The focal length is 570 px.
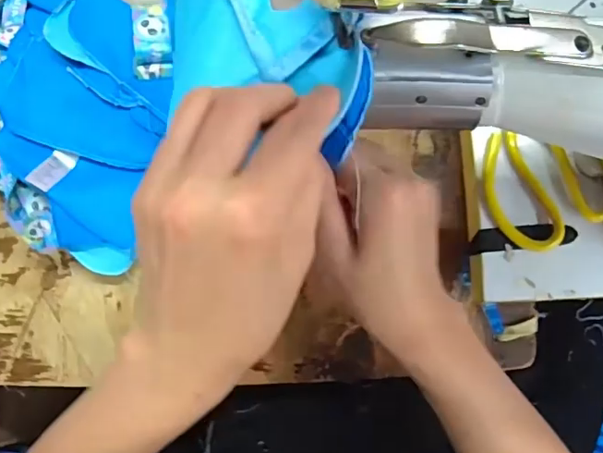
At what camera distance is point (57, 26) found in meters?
0.49

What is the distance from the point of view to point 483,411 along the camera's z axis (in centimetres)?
30.6

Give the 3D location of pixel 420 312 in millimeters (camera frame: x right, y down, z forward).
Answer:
(64, 46, 299)

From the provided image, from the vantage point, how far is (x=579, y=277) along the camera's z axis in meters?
0.42

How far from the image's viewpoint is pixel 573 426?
0.54 meters

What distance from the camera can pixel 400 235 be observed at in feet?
0.93

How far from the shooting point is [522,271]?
42.6cm

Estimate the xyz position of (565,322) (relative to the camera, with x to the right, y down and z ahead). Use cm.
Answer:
(28.8, 9.8, 56.4)

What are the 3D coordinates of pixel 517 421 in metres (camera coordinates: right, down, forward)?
(0.133, 0.114, 0.311)

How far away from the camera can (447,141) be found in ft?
1.72

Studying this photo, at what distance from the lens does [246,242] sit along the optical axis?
7.88 inches

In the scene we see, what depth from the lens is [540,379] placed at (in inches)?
21.22
